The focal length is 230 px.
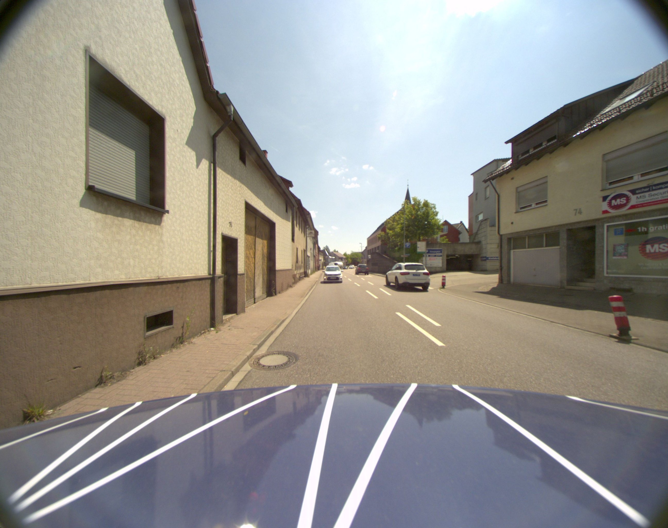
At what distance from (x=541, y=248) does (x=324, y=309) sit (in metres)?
15.0

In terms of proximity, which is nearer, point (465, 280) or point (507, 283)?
point (507, 283)

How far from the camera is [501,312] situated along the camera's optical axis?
28.6ft

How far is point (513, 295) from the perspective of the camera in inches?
480

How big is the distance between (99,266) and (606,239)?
15940 mm

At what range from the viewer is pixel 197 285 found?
4.72 m

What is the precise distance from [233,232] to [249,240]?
2120 millimetres

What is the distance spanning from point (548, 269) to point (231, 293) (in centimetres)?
1536

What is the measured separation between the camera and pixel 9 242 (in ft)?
6.59

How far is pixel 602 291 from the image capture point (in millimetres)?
9946

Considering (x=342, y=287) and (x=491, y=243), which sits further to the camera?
(x=491, y=243)

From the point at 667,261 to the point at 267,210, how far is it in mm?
14585

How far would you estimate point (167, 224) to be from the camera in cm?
390

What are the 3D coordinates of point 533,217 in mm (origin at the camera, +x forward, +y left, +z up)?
(12924, -10900, 2716)

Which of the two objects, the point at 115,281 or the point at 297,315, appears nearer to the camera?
the point at 115,281

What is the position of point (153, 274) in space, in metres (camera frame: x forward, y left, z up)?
(3.60, 2.78, -0.12)

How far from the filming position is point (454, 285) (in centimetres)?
1839

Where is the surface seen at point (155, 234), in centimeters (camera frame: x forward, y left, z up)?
(363, 279, 49)

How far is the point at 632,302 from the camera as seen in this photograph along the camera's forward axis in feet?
28.2

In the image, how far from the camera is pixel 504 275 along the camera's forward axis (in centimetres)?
1496

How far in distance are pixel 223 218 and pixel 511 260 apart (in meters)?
16.5

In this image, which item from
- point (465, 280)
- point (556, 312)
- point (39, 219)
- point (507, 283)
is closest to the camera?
point (39, 219)

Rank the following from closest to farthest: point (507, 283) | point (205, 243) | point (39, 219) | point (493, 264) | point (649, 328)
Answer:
point (39, 219), point (205, 243), point (649, 328), point (507, 283), point (493, 264)
